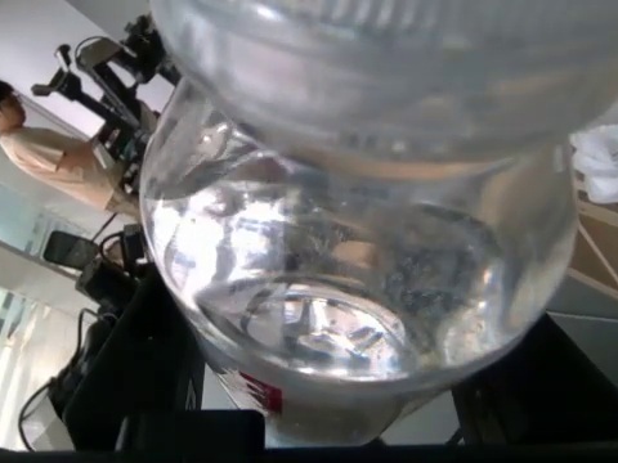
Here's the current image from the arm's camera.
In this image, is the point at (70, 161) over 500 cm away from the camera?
no
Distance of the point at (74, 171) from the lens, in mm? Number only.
2177
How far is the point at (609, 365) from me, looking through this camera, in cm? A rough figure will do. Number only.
99
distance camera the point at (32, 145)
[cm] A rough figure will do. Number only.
209
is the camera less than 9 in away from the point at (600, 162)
no
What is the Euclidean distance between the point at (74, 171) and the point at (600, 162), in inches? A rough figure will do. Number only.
92
